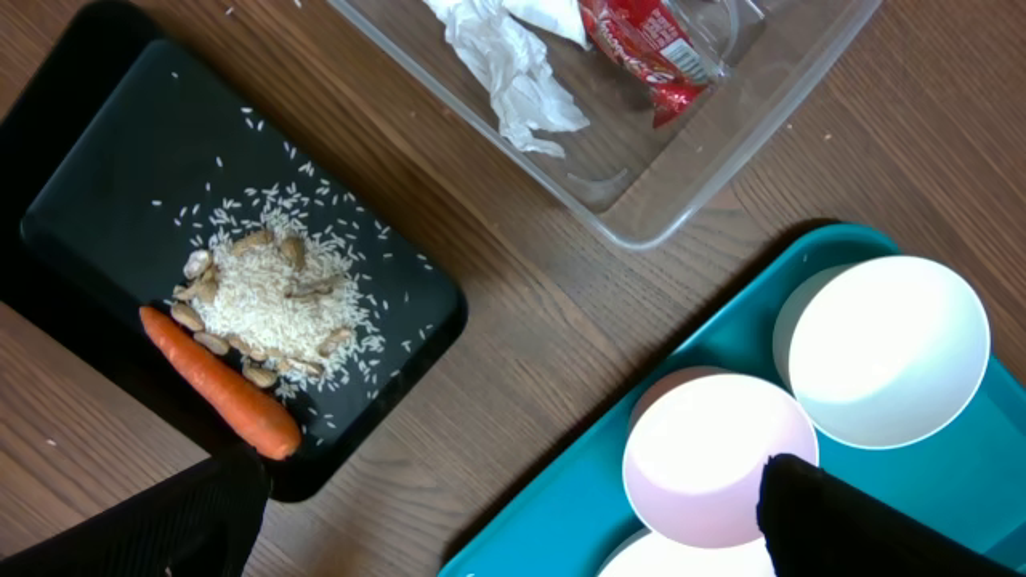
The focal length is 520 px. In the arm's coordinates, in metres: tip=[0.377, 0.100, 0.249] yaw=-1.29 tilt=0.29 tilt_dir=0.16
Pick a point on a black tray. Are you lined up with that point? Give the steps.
Black tray: pixel (122, 125)
Where the gripper would land: (500, 276)
Error right in the image: about -0.234 m
Error up in the image: about 0.092 m
Image right, in the arm's axes = (cos(yaw), sin(yaw)) = (cos(-1.29), sin(-1.29)) = (0.277, -0.961)
Image up, in the arm's axes = (-sin(yaw), cos(yaw)) = (0.961, 0.277)
Move = error right * image right + error up * image up = -0.234 * (0.277, -0.961) + 0.092 * (0.961, 0.277) = (0.024, 0.250) m
Goal = tip + move = (0.377, 0.100) + (0.024, 0.250) = (0.401, 0.350) m
Distance to move = sqrt(0.024^2 + 0.250^2) = 0.251 m
Lined up (within 0.02 m)? 0.251 >= 0.02, so no
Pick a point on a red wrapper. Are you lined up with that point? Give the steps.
Red wrapper: pixel (632, 26)
Where the gripper would land: (500, 276)
Error right in the image: about 0.073 m
Error up in the image: about 0.148 m
Image right, in the arm's axes = (cos(yaw), sin(yaw)) = (cos(-1.29), sin(-1.29)) = (0.277, -0.961)
Image up, in the arm's axes = (-sin(yaw), cos(yaw)) = (0.961, 0.277)
Move = error right * image right + error up * image up = 0.073 * (0.277, -0.961) + 0.148 * (0.961, 0.277) = (0.162, -0.029) m
Goal = tip + move = (0.377, 0.100) + (0.162, -0.029) = (0.539, 0.071) m
Distance to move = sqrt(0.162^2 + (-0.029)^2) = 0.165 m
Lined up (within 0.02 m)? 0.165 >= 0.02, so no
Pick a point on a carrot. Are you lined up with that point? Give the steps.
Carrot: pixel (250, 411)
Where the gripper would land: (500, 276)
Error right in the image: about -0.159 m
Error up in the image: about -0.084 m
Image right, in the arm's axes = (cos(yaw), sin(yaw)) = (cos(-1.29), sin(-1.29)) = (0.277, -0.961)
Image up, in the arm's axes = (-sin(yaw), cos(yaw)) = (0.961, 0.277)
Move = error right * image right + error up * image up = -0.159 * (0.277, -0.961) + (-0.084) * (0.961, 0.277) = (-0.125, 0.130) m
Goal = tip + move = (0.377, 0.100) + (-0.125, 0.130) = (0.252, 0.230) m
Distance to move = sqrt((-0.125)^2 + 0.130^2) = 0.180 m
Lined up (within 0.02 m)? 0.180 >= 0.02, so no
